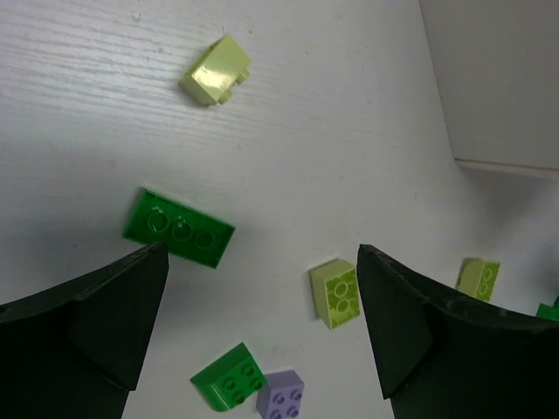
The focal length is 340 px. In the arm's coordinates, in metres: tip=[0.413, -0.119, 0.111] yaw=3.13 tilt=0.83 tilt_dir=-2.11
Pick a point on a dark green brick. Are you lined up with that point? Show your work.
Dark green brick: pixel (193, 235)
Spot straight below the gripper: (203, 217)
Offset right in the picture ≈ -0.006 m
Offset up in the picture ≈ -0.011 m
Picture right, in the arm's axes = (cos(yaw), sin(yaw)) = (cos(3.13), sin(3.13)) = (-1.000, 0.012)
Picture up, in the arm's axes = (-sin(yaw), cos(yaw)) = (-0.012, -1.000)
Move = offset right * picture right + offset up * picture up = -0.006 * (-1.000, 0.012) + (-0.011) * (-0.012, -1.000) = (0.006, 0.011) m
Goal = tip + move = (0.413, -0.119) + (0.006, 0.011) = (0.419, -0.108) m
Length of the move = sqrt(0.006^2 + 0.011^2) = 0.013 m
Lined up (within 0.02 m)? 0.013 < 0.02, so yes
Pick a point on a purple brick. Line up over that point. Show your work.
Purple brick: pixel (278, 401)
Spot straight below the gripper: (203, 217)
Offset right in the picture ≈ 0.054 m
Offset up in the picture ≈ -0.155 m
Picture right, in the arm's axes = (cos(yaw), sin(yaw)) = (cos(3.13), sin(3.13)) = (-1.000, 0.012)
Picture up, in the arm's axes = (-sin(yaw), cos(yaw)) = (-0.012, -1.000)
Move = offset right * picture right + offset up * picture up = 0.054 * (-1.000, 0.012) + (-0.155) * (-0.012, -1.000) = (-0.052, 0.156) m
Goal = tip + move = (0.413, -0.119) + (-0.052, 0.156) = (0.361, 0.037) m
Length of the move = sqrt((-0.052)^2 + 0.156^2) = 0.164 m
Lined up already (within 0.02 m)? 0.164 >= 0.02, so no
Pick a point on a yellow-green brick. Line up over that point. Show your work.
Yellow-green brick: pixel (334, 278)
Spot straight below the gripper: (203, 217)
Offset right in the picture ≈ 0.101 m
Offset up in the picture ≈ -0.057 m
Picture right, in the arm's axes = (cos(yaw), sin(yaw)) = (cos(3.13), sin(3.13)) = (-1.000, 0.012)
Picture up, in the arm's axes = (-sin(yaw), cos(yaw)) = (-0.012, -1.000)
Move = offset right * picture right + offset up * picture up = 0.101 * (-1.000, 0.012) + (-0.057) * (-0.012, -1.000) = (-0.100, 0.058) m
Goal = tip + move = (0.413, -0.119) + (-0.100, 0.058) = (0.313, -0.061) m
Length of the move = sqrt((-0.100)^2 + 0.058^2) = 0.116 m
Lined up already (within 0.02 m)? 0.116 >= 0.02, so no
